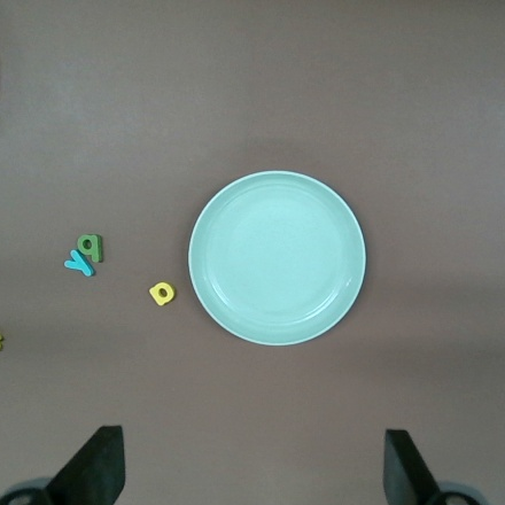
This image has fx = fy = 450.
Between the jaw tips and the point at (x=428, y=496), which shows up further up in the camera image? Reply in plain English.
In the camera image, the jaw tips appear further up.
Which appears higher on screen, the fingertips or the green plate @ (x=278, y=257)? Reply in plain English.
In the photo, the green plate @ (x=278, y=257) appears higher than the fingertips.
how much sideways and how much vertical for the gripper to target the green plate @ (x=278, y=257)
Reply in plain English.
Translate 0.4 centimeters to the right and 4.1 centimeters up.
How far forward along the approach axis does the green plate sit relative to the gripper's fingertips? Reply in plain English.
36.2 centimeters from the fingertips.
